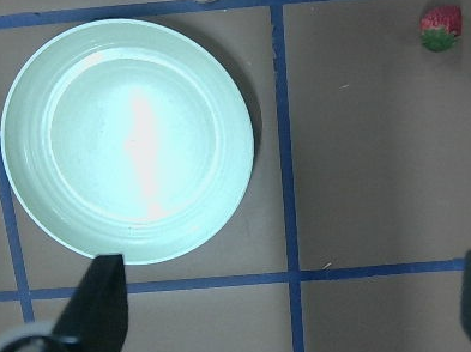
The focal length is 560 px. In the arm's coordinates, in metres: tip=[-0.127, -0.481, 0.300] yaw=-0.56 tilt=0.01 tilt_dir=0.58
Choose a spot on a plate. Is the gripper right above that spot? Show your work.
Plate: pixel (127, 137)
Going straight down, the gripper lands at: (274, 103)
Gap right in the picture ~ -0.119 m
Gap up in the picture ~ -0.025 m
Picture right, in the arm's axes = (cos(yaw), sin(yaw)) = (cos(-0.56), sin(-0.56)) = (0.847, -0.531)
Picture up, in the arm's axes = (-sin(yaw), cos(yaw)) = (0.531, 0.847)
Move = gap right * picture right + gap up * picture up = -0.119 * (0.847, -0.531) + (-0.025) * (0.531, 0.847) = (-0.114, 0.042) m
Goal = tip + move = (-0.127, -0.481) + (-0.114, 0.042) = (-0.241, -0.439) m
Distance to move = sqrt((-0.114)**2 + 0.042**2) = 0.121 m
Lined up (within 0.02 m)? 0.121 >= 0.02, so no
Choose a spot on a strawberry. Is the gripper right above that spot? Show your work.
Strawberry: pixel (441, 22)
Going straight down, the gripper lands at: (274, 103)
Gap right in the picture ~ 0.125 m
Gap up in the picture ~ 0.063 m
Picture right, in the arm's axes = (cos(yaw), sin(yaw)) = (cos(-0.56), sin(-0.56)) = (0.847, -0.531)
Picture up, in the arm's axes = (-sin(yaw), cos(yaw)) = (0.531, 0.847)
Move = gap right * picture right + gap up * picture up = 0.125 * (0.847, -0.531) + 0.063 * (0.531, 0.847) = (0.139, -0.013) m
Goal = tip + move = (-0.127, -0.481) + (0.139, -0.013) = (0.012, -0.494) m
Distance to move = sqrt(0.139**2 + (-0.013)**2) = 0.140 m
Lined up (within 0.02 m)? 0.140 >= 0.02, so no
